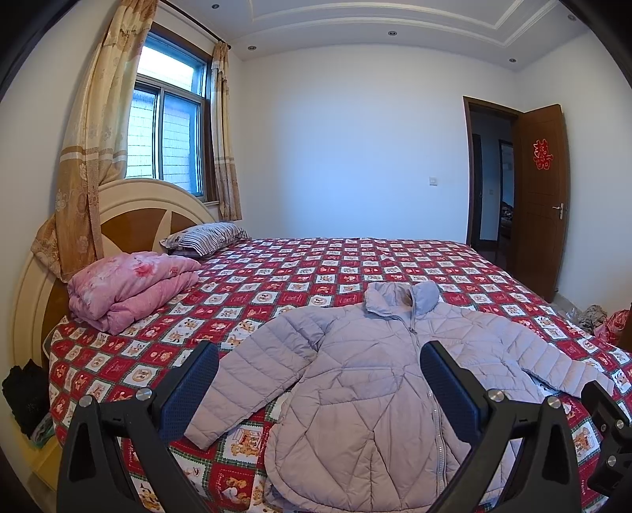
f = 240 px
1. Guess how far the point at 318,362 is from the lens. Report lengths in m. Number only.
0.44
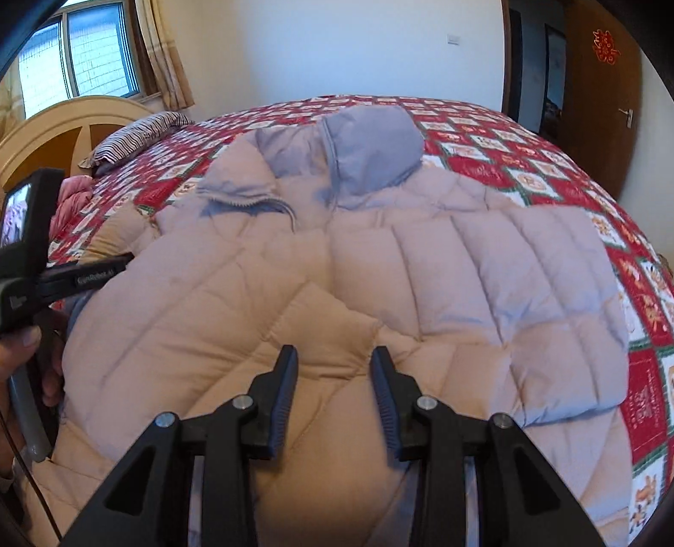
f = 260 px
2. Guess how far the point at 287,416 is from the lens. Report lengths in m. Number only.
0.08
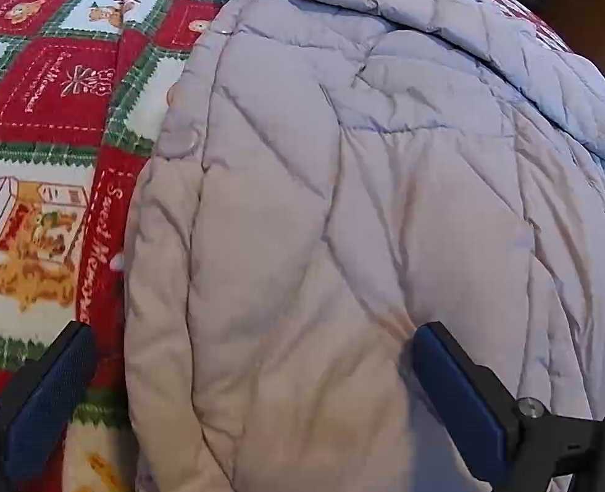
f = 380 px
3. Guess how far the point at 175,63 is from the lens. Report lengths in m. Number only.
0.18
